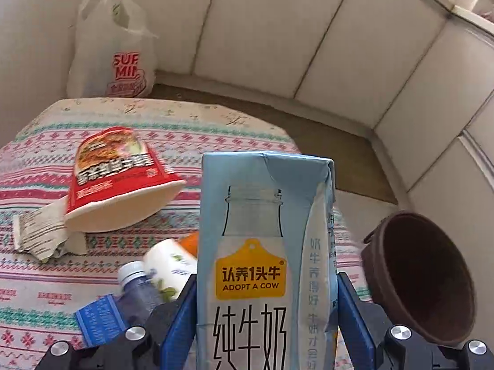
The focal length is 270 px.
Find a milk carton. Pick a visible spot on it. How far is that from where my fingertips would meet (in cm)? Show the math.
Where the fingertips would meet: at (268, 284), depth ≈ 13.1 cm
Milk carton: at (267, 288), depth ≈ 9.8 cm
Ahead = object depth - fingertip depth = 9.8 - 13.1 = -3.3 cm
Right of the fingertips ≈ 0.0 cm
Down from the fingertips ≈ -0.7 cm
Straight-line distance = √(ahead² + right² + down²) = √((-3.3)² + 0.0² + (-0.7)²) = 3.4 cm
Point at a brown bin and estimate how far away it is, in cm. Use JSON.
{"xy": [418, 276], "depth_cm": 54.0}
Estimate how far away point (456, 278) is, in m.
0.456
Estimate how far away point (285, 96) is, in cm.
102.4
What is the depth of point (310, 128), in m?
1.099
